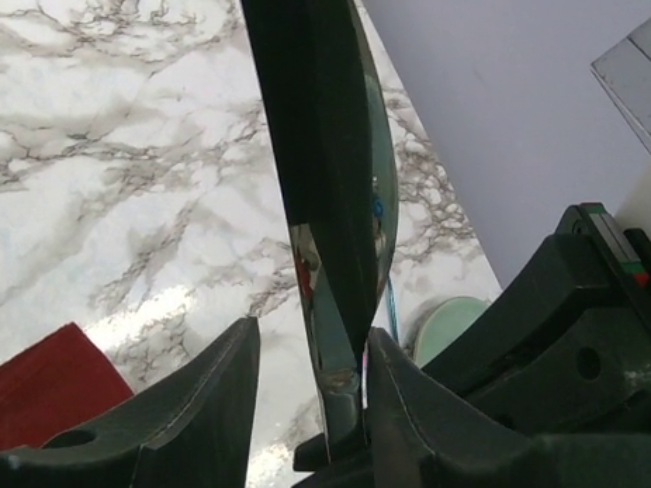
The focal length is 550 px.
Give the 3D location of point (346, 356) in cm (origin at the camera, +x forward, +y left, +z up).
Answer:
(13.9, -0.5, -2.9)

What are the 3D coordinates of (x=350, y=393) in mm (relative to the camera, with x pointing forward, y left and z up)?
(153, -7, -42)

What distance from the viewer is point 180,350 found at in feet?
1.44

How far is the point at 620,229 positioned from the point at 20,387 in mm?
342

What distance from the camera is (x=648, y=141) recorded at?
0.362ft

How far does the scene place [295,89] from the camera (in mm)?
92

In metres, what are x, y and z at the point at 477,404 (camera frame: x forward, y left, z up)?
(0.159, -0.045, -0.047)

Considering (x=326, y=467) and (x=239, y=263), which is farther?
(x=239, y=263)

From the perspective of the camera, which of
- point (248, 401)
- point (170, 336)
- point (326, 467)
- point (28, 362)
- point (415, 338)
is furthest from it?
point (415, 338)

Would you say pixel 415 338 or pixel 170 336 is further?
pixel 415 338

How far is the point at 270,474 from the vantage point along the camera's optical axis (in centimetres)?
44.8

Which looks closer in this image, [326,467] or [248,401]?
[248,401]

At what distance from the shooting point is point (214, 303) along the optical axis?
467 mm

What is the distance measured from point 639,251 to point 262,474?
1.236 ft

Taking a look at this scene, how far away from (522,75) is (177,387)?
661mm

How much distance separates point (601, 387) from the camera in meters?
0.12

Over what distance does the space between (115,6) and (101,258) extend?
0.24 m

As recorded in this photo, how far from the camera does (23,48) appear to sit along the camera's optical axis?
43.9 centimetres

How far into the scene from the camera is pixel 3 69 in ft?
1.39

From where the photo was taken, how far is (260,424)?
0.46 metres

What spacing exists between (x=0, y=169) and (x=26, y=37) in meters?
0.12

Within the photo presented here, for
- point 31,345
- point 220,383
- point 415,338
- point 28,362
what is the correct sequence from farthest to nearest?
point 415,338 > point 31,345 > point 28,362 > point 220,383
